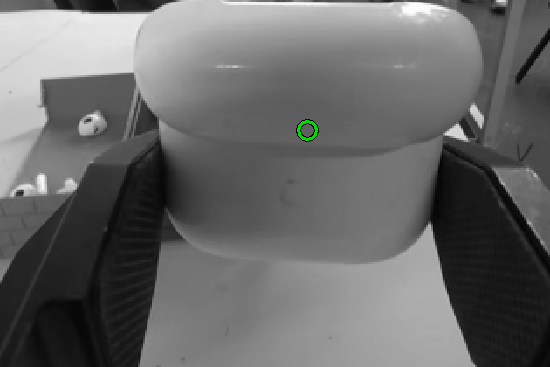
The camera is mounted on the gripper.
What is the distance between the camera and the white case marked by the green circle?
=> 0.076 metres
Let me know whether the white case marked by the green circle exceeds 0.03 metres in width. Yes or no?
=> yes
